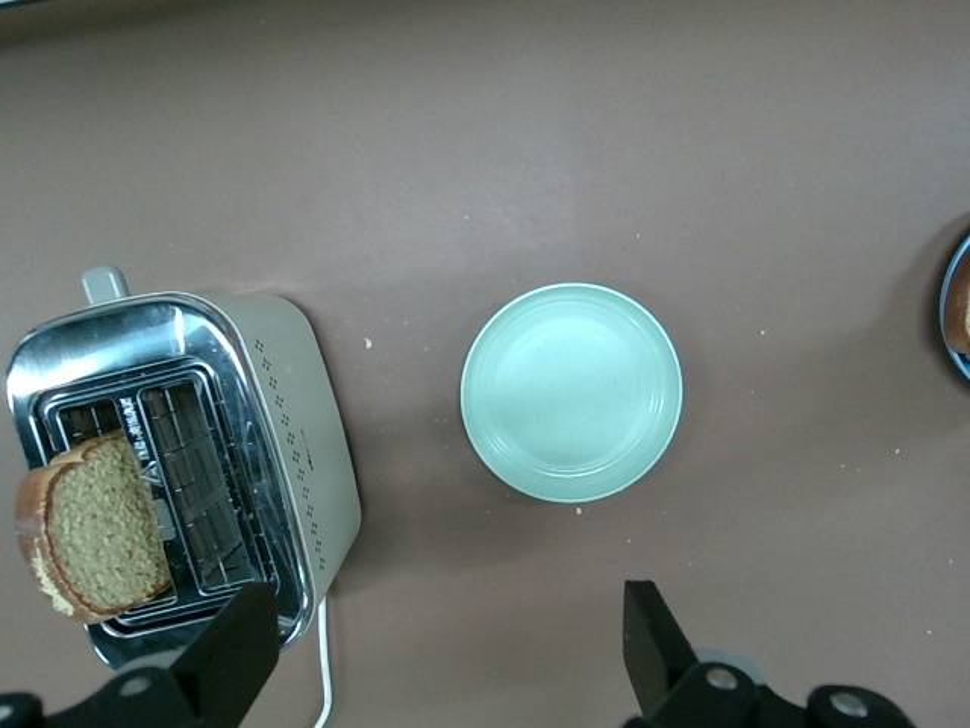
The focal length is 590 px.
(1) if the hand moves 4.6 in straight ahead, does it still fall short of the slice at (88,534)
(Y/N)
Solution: Y
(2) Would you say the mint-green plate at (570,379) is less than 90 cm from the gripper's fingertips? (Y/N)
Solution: Y
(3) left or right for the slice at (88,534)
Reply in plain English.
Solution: For alignment with the slice at (88,534), the direction of travel is left.
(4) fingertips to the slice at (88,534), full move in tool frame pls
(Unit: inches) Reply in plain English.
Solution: Using the gripper's own axes, the move from the fingertips to the slice at (88,534) is 9.0 in left, 2.0 in down and 6.9 in forward.
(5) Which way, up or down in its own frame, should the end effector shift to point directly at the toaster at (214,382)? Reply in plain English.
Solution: In gripper coordinates, the vertical direction toward the toaster at (214,382) is up.
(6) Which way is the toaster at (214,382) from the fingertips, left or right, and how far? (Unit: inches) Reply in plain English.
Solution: Measured left/right from the fingertips, the toaster at (214,382) sits 6.3 in left.
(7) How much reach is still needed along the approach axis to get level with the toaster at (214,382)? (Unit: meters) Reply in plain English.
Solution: In the pointing direction, the distance still to close between the jaws and the toaster at (214,382) is 0.202 m.
